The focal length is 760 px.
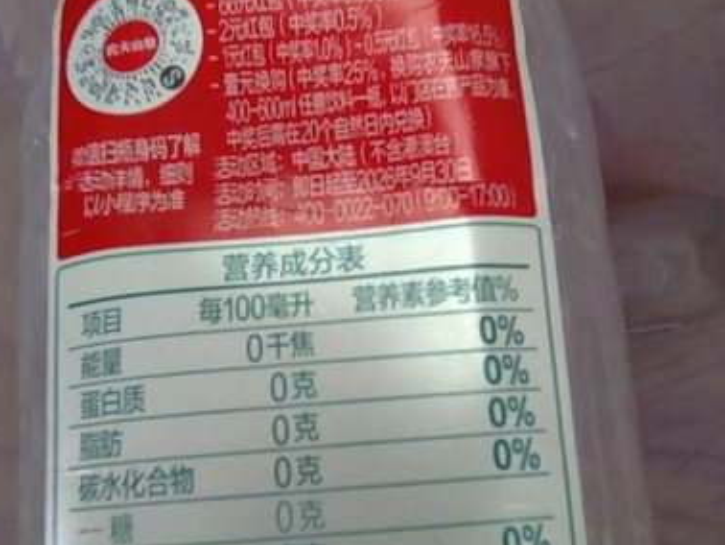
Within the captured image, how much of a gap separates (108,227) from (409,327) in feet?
0.09

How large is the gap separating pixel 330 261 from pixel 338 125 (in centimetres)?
1.3

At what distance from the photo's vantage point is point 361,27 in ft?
0.24

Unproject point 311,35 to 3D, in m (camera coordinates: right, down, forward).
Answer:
(-0.005, -0.022, 0.074)

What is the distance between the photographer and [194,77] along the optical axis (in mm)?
73

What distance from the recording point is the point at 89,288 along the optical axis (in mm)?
67

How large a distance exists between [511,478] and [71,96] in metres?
0.05

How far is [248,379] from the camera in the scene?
0.211 ft

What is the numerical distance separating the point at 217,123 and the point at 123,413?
2.8 cm

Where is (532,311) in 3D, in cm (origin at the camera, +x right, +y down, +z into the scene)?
(1.5, 0.4, 6.7)

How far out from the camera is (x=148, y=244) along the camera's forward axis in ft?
0.22

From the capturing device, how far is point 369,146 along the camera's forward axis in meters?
0.07

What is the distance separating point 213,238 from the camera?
68 millimetres

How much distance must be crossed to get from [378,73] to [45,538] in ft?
0.17

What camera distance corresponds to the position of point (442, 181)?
70 millimetres

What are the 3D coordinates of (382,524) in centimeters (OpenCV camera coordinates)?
(0.2, 2.1, 6.1)

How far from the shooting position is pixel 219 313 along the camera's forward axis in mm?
66
